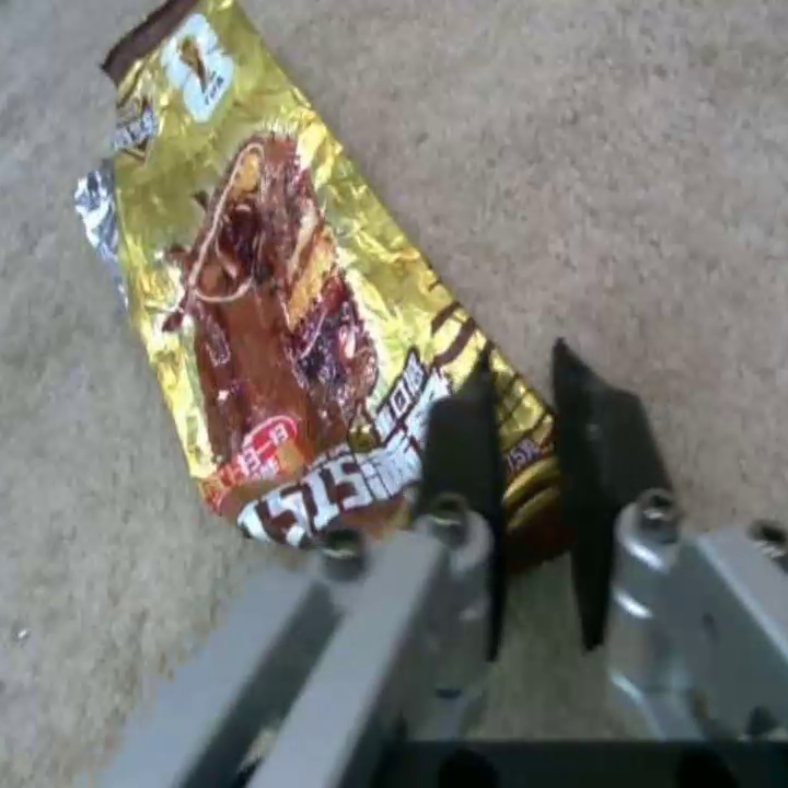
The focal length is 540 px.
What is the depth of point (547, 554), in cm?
11.8
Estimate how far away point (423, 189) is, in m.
0.171
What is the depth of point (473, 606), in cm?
8.3
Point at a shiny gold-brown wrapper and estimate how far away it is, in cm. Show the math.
Position in the image: (265, 317)
Endpoints: (175, 422), (409, 241)
Span in pixels = √((409 − 175)² + (422 − 241)²) = 296 px
Actual span ≈ 7.6 cm
Depth = focal length × actual span / span in pixels = 540 × 7.6 / 296 = 13.9 cm
